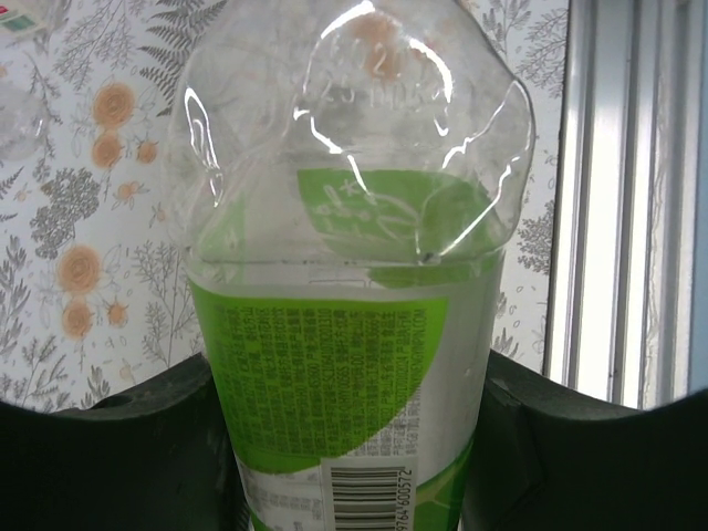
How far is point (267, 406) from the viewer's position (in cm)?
7.0

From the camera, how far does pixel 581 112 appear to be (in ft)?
1.036

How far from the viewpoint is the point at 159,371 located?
1.140ft

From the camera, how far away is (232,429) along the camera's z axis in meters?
0.080

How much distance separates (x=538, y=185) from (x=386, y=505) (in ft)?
0.949

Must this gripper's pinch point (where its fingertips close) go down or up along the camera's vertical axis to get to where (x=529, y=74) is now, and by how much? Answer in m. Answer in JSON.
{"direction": "up", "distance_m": 0.163}

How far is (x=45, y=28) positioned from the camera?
398 mm

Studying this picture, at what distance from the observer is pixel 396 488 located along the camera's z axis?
7.7cm

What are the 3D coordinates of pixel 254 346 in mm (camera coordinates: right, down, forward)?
(-14, 12, 65)

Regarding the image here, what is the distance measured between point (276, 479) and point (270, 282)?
0.132ft

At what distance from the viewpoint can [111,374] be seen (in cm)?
35.4

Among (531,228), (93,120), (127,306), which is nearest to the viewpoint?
(531,228)

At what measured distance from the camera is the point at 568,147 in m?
0.315

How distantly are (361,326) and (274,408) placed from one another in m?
0.022

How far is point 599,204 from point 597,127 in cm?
5.7

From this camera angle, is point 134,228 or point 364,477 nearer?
point 364,477

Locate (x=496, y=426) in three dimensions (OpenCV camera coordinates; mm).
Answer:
(26, 29, 77)

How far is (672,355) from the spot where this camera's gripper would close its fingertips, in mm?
263

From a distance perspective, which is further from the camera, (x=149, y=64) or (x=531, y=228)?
(x=149, y=64)

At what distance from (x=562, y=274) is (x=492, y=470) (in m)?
0.261

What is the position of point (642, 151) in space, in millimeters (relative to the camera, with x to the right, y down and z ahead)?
(209, -83, 307)

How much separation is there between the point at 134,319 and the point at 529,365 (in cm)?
31.0

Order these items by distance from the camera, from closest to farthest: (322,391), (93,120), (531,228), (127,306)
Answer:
1. (322,391)
2. (531,228)
3. (127,306)
4. (93,120)

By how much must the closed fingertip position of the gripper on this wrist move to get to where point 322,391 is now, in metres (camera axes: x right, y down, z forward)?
(-0.005, 0.000, -0.083)

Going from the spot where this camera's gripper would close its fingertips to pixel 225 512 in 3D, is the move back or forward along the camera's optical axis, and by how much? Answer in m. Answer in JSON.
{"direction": "back", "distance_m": 0.057}

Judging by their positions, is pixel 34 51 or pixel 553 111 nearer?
pixel 553 111

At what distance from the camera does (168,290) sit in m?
0.353
